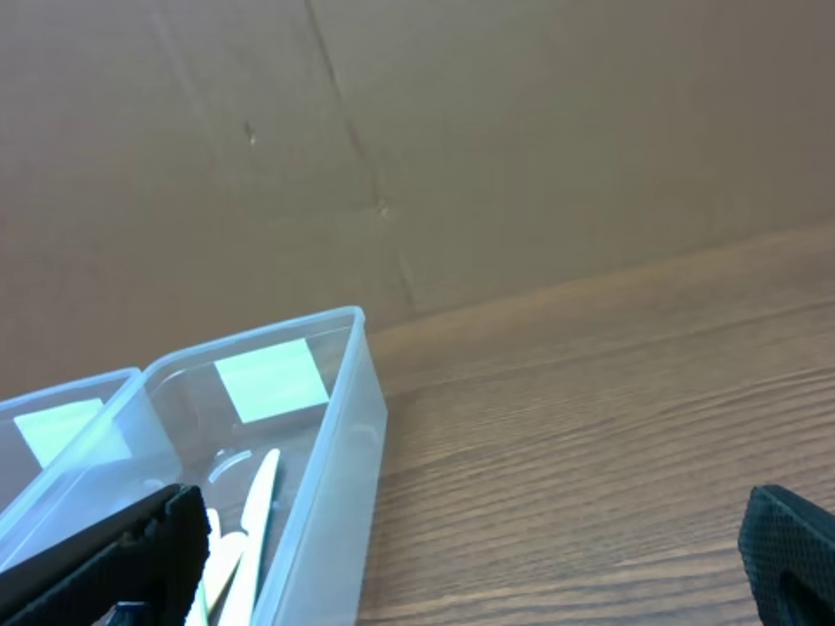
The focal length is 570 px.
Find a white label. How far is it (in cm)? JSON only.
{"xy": [272, 376], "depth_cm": 47.3}
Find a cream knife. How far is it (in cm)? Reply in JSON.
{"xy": [265, 489], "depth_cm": 42.6}
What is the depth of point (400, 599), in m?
0.313
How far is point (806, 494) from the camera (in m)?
0.300
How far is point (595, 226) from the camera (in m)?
0.599
